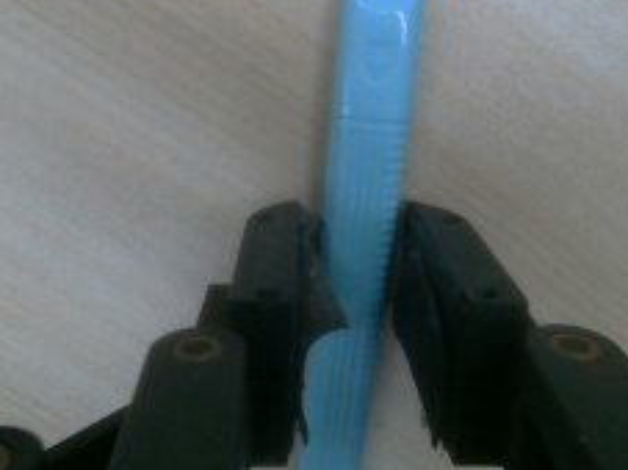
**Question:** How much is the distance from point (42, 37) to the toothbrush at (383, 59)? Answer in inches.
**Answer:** 2.4 inches.

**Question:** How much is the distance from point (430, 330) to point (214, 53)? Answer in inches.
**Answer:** 2.4 inches.

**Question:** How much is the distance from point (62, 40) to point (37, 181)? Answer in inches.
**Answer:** 1.1 inches.

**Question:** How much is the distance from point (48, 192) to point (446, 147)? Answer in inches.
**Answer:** 3.0 inches.

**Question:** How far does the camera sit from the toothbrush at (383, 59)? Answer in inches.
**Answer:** 4.1 inches.

